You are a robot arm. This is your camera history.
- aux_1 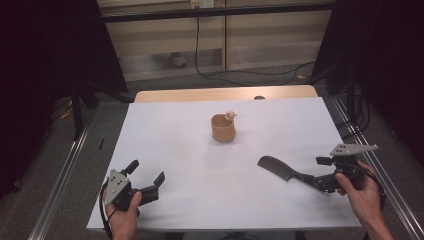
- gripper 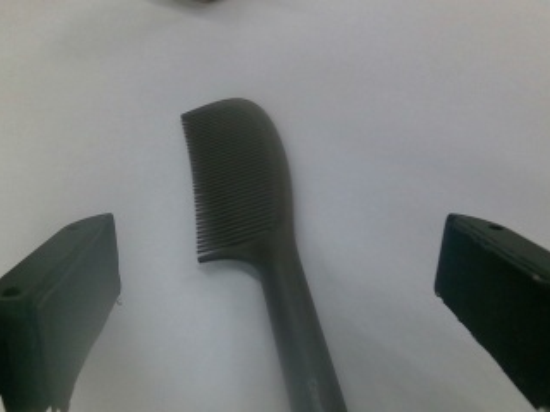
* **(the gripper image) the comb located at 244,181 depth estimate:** 19.2 cm
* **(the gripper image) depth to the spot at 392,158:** 19.7 cm
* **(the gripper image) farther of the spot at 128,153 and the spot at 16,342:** the spot at 128,153
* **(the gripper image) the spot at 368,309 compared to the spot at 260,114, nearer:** the spot at 368,309
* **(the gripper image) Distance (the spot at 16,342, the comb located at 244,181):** 14.1 cm
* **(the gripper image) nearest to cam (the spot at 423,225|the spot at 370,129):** the spot at 423,225
